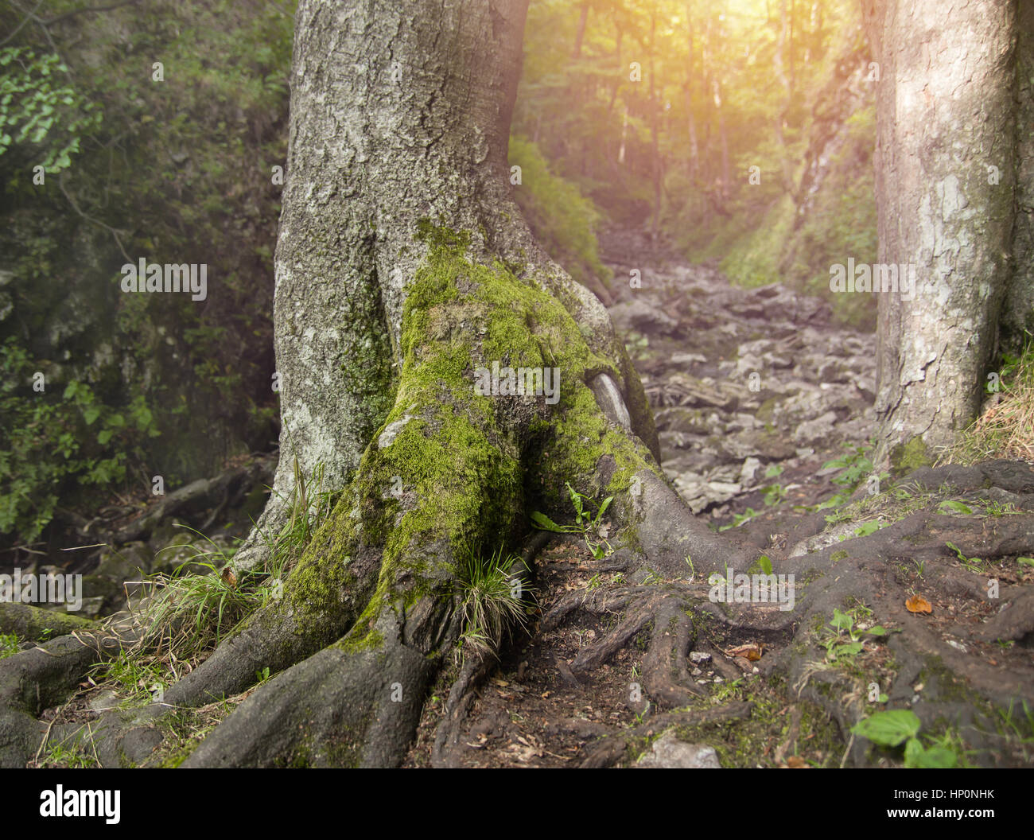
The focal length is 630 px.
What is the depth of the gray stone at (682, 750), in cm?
230.7
